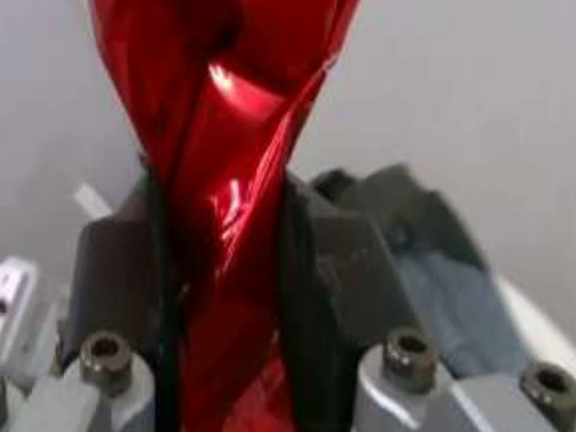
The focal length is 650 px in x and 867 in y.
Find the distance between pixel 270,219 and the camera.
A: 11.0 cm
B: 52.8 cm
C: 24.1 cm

A

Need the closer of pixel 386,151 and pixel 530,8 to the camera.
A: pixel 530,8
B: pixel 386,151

A

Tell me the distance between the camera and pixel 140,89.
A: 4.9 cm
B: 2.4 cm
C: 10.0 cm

C

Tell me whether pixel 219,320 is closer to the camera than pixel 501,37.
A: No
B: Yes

B

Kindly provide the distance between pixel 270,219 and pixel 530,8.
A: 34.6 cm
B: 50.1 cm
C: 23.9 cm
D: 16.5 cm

A

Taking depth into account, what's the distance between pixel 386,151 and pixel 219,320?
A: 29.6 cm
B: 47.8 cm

B

